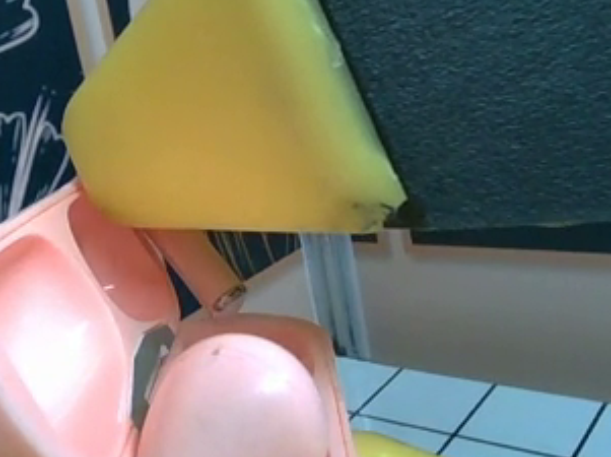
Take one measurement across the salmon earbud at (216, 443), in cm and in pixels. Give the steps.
Actual size ≈ 1.5 cm
Edge pixels: (139, 443), (327, 443)
Size in the image = 327 - 139 = 188 px
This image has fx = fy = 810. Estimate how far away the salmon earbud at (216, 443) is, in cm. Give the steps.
Distance = focal length · actual size / size in the image = 810 · 1.5 / 188 = 6.5 cm
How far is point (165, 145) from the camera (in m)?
0.084
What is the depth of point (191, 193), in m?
0.084
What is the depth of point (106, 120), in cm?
8.7
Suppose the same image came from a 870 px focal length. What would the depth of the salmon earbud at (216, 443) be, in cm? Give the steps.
Distance = focal length · actual size / size in the image = 870 · 1.5 / 188 = 6.9 cm
